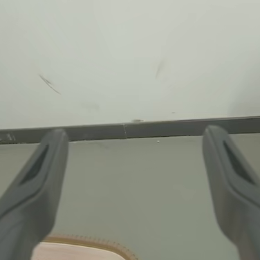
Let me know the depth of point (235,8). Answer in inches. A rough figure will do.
27
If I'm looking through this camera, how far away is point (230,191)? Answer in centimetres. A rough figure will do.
9
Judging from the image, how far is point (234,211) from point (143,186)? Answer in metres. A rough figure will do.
0.69
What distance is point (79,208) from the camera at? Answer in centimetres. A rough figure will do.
74
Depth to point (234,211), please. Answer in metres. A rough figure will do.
0.09
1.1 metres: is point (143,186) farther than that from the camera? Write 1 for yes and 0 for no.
0
